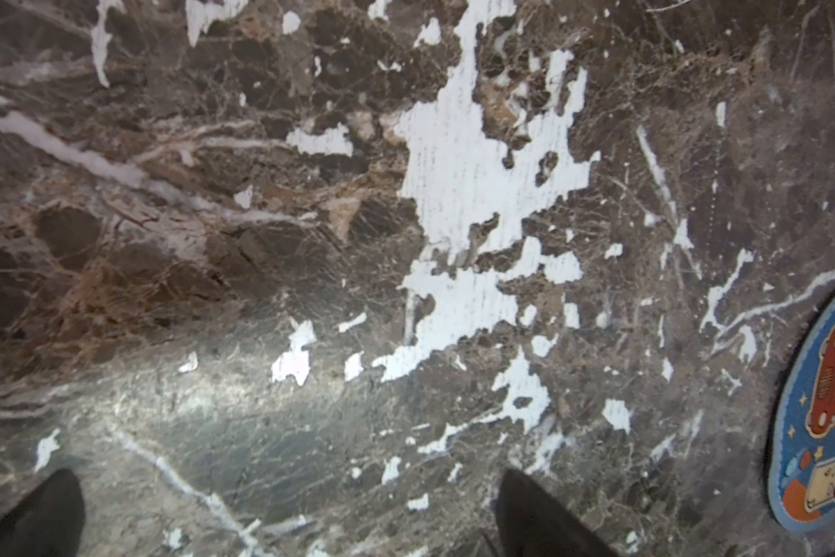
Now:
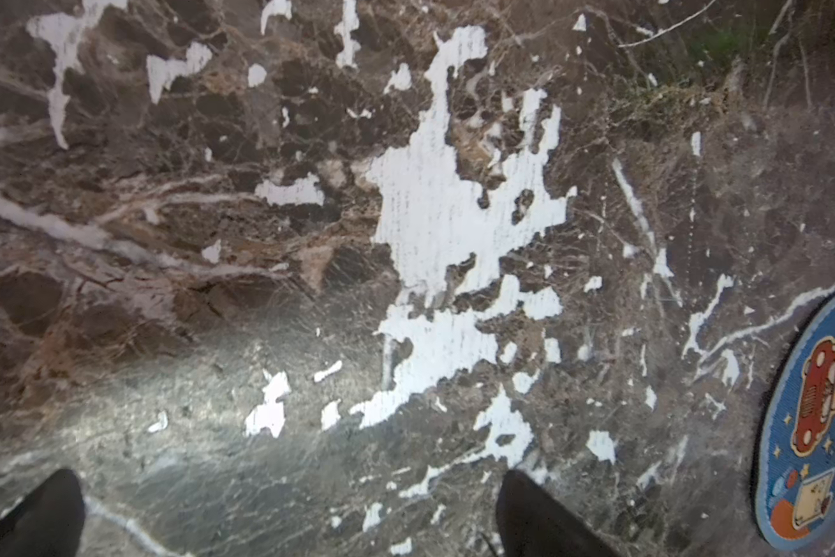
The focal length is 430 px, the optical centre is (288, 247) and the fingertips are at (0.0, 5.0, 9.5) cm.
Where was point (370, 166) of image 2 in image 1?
[398, 119]
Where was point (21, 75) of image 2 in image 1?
[66, 11]
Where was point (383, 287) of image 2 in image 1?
[407, 242]
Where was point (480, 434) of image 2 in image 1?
[498, 395]
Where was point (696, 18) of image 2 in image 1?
out of view
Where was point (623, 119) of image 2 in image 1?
[649, 85]
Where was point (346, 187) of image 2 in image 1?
[375, 139]
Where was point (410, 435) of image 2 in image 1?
[430, 391]
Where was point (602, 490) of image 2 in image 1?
[616, 459]
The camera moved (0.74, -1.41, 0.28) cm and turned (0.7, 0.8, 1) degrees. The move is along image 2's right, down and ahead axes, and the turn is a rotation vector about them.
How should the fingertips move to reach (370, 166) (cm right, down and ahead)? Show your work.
In image 1: (398, 119)
Lens distortion: small, but non-square pixels can throw off triangulation
Depth ~ 14.7 cm
Right of the camera ~ 2.8 cm
Down from the camera ~ -2.6 cm
Offset = (right, down, depth) - fingertips = (2.8, -2.6, 14.7) - (0.0, 5.0, 9.5) = (2.8, -7.6, 5.2) cm
Is that point where the fingertips would close? no
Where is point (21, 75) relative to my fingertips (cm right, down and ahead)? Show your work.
In image 1: (66, 11)
Lens distortion: small, but non-square pixels can throw off triangulation
Depth ~ 10.9 cm
Right of the camera ~ -6.8 cm
Down from the camera ~ -4.1 cm
Offset = (right, down, depth) - fingertips = (-6.8, -4.1, 10.9) - (0.0, 5.0, 9.5) = (-6.8, -9.1, 1.4) cm
Is that point where the fingertips would close? no
